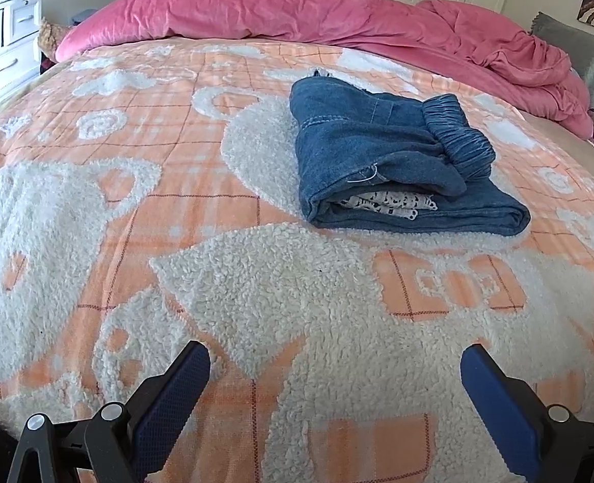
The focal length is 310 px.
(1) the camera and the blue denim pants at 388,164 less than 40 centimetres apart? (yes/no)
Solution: Yes
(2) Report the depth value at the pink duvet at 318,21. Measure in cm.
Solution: 68.2 centimetres
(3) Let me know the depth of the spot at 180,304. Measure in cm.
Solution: 13.8 centimetres
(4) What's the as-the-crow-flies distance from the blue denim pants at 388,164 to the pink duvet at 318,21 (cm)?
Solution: 76.2 centimetres
